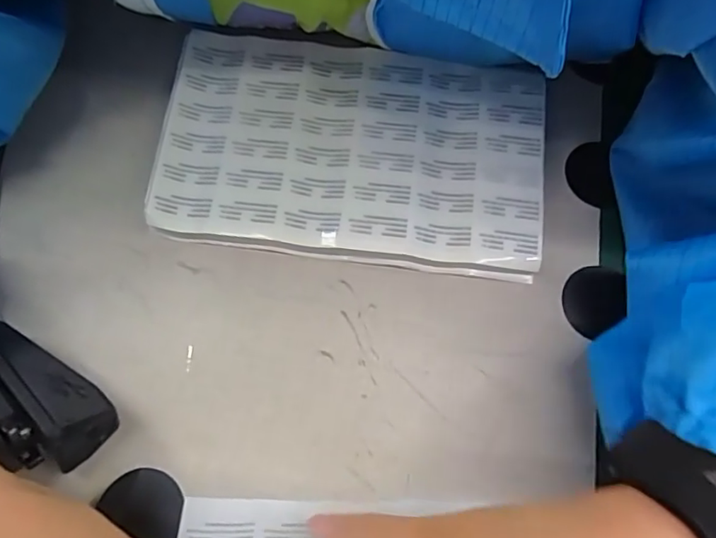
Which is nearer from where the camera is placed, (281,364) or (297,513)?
(297,513)

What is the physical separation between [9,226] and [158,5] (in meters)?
0.14

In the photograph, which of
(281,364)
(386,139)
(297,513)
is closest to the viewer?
(297,513)

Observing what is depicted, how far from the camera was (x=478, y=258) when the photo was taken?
0.27 meters

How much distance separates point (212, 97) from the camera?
296 millimetres

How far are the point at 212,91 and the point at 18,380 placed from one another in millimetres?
170

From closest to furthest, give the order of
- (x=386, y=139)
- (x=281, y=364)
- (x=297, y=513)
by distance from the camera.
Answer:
(x=297, y=513)
(x=281, y=364)
(x=386, y=139)

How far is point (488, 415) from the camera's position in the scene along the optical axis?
0.832 feet

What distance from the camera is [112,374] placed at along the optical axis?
0.25m

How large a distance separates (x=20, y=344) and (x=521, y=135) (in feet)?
0.84

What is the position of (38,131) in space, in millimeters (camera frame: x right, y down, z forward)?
(-174, -75, 300)

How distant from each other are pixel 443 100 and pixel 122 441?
0.23 metres

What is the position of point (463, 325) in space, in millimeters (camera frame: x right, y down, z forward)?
(51, 27, 267)

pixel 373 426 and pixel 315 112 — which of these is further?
pixel 315 112

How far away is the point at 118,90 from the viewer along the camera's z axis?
306 millimetres

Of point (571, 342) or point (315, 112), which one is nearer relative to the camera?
point (571, 342)

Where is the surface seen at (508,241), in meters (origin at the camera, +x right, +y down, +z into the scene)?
(0.073, -0.014, 0.269)

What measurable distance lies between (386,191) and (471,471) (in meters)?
0.14

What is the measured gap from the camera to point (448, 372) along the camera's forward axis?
261 millimetres

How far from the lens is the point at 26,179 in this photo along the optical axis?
0.29m

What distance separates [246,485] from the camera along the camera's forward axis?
0.24 meters

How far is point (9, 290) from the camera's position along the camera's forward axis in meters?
0.27

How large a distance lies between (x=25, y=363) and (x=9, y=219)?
0.10 metres
